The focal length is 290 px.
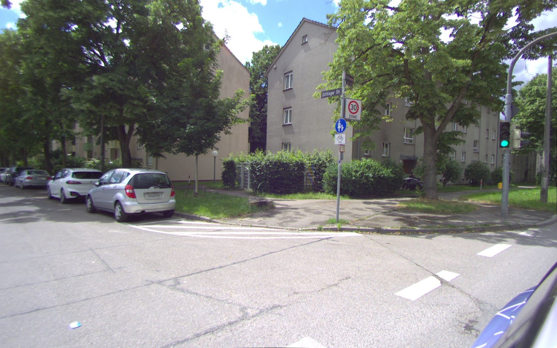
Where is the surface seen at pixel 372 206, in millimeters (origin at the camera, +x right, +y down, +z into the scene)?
(3874, 1356, 11438)

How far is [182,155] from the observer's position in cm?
2705

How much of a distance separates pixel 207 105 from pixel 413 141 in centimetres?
1733

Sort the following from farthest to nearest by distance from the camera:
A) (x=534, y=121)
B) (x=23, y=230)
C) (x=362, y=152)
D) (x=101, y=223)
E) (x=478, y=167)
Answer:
(x=534, y=121) → (x=478, y=167) → (x=362, y=152) → (x=101, y=223) → (x=23, y=230)

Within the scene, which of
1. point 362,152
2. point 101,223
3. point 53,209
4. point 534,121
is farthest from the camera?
point 534,121

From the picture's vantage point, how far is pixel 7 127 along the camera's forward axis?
1924 centimetres

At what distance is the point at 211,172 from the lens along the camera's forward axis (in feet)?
96.4

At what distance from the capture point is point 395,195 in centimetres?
1613

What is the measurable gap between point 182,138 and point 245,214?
16.3ft

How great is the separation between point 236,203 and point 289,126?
42.7ft

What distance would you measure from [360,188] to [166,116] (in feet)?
33.7

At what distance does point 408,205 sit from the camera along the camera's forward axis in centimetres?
1146

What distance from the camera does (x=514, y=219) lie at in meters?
8.74

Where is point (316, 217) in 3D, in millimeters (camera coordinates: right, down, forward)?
(1344, 1424, 9203)

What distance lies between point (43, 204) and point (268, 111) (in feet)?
56.6

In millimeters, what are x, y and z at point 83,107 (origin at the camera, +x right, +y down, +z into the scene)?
(-8299, -2624, 12484)

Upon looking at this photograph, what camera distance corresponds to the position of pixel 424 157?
13.3m

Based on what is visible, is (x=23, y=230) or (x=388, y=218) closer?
(x=23, y=230)

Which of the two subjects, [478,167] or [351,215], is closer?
[351,215]

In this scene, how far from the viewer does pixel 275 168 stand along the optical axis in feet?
52.1

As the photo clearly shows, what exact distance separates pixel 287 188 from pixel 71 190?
1018 cm

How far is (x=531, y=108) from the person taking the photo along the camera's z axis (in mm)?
33029

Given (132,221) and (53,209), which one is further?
(53,209)
